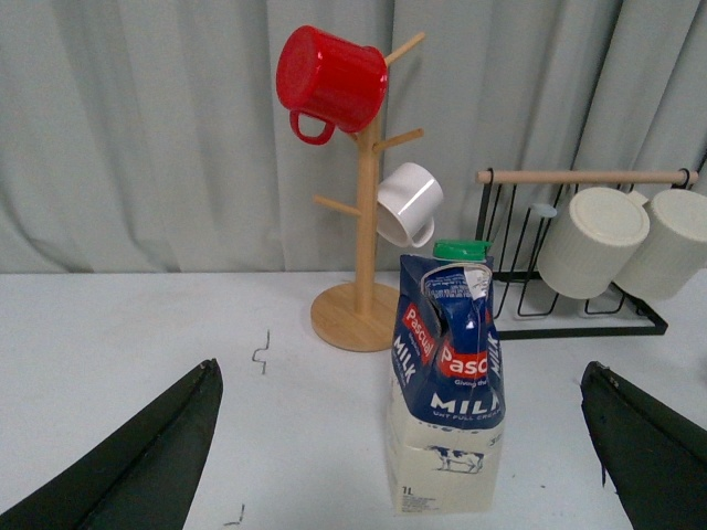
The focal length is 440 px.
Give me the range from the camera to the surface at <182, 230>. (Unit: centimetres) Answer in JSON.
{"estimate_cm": 55.3}
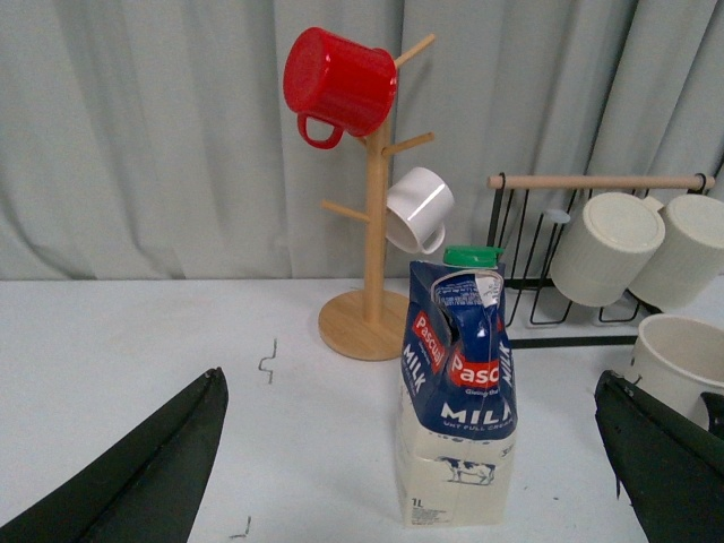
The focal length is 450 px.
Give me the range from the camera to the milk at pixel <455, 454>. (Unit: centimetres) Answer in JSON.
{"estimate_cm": 27.4}
